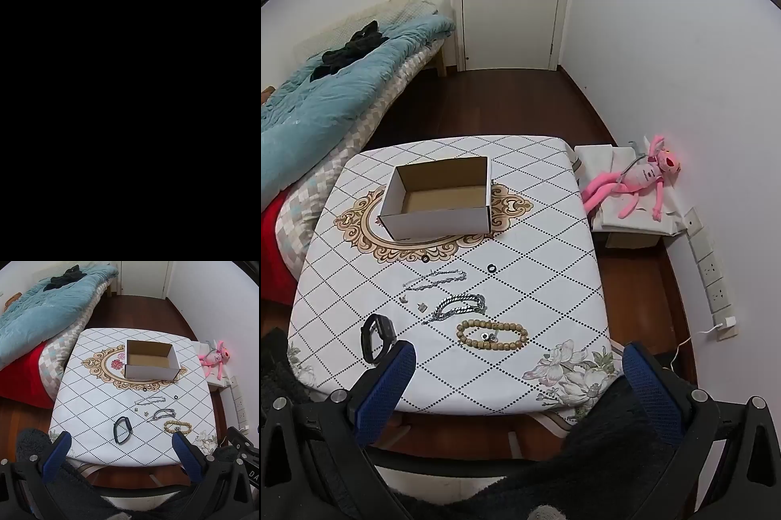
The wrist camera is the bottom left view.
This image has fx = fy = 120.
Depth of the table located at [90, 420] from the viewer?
33.7 centimeters

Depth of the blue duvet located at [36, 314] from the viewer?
34.4 centimeters

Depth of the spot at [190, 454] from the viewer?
7.4 centimeters

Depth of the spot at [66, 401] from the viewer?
35.7 centimeters

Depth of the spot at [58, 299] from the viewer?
42.7 centimeters

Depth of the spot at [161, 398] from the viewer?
38.8 centimeters

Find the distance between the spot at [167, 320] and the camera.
141.4 centimeters

